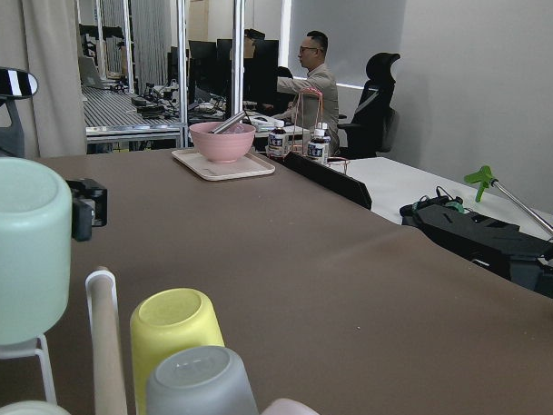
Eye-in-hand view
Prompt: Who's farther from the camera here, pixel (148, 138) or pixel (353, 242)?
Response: pixel (148, 138)

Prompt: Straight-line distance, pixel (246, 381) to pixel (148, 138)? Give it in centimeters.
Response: 183

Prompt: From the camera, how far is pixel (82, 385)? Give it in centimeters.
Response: 44

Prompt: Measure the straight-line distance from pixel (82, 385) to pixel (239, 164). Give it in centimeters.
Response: 85

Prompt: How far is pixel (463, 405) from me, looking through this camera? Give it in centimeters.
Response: 43

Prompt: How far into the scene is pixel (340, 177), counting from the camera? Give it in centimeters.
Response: 104

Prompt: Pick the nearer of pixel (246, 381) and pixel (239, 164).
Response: pixel (246, 381)

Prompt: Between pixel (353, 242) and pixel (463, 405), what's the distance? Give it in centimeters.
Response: 38

